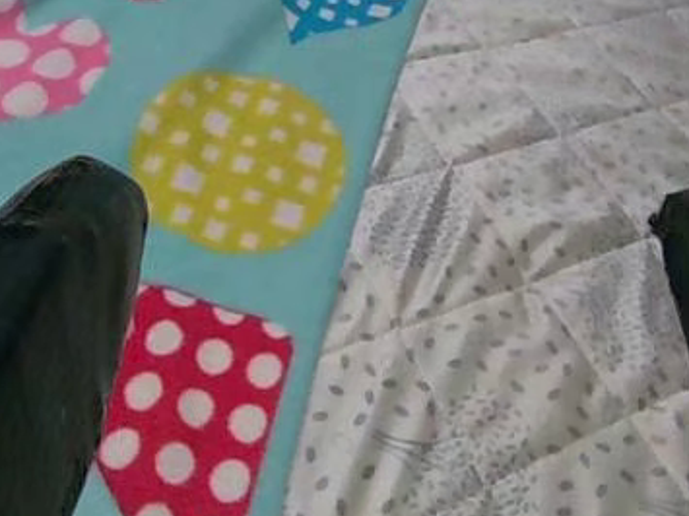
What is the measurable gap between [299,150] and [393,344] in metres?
0.14

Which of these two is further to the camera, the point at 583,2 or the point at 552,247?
the point at 583,2

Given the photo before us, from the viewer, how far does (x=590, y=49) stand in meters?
0.63

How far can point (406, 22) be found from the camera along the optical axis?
60.0 centimetres

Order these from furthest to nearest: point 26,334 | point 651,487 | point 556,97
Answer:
point 556,97, point 651,487, point 26,334

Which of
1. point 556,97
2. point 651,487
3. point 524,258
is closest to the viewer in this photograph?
point 651,487

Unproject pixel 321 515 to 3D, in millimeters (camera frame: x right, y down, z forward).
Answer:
(-11, 123, 399)

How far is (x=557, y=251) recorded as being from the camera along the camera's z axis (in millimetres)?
515

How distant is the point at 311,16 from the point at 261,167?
0.15m

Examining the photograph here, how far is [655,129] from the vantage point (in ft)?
1.95

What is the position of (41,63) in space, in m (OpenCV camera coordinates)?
(-0.197, -0.127, 0.503)

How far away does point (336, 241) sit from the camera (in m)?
0.48

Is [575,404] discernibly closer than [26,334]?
No

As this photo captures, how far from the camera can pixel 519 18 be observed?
0.64m

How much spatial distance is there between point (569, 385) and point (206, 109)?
0.28 m

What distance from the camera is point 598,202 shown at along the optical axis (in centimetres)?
54.4

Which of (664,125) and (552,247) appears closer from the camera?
(552,247)

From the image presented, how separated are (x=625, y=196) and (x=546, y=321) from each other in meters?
0.13

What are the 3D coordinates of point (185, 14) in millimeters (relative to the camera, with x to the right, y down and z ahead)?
(-114, -174, 552)

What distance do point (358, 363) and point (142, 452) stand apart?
0.400 feet

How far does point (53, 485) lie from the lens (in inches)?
2.99

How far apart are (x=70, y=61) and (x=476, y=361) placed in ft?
1.05

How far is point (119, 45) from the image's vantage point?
524mm
